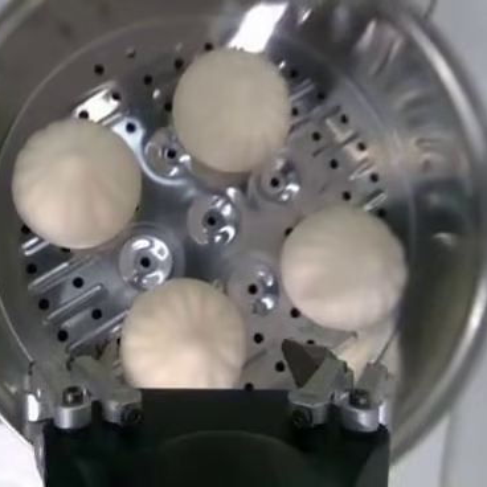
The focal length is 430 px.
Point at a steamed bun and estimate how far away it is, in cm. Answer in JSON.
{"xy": [77, 171], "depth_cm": 24.0}
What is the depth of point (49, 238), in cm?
25.5
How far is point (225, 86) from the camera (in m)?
0.26
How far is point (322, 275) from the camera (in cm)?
25.0
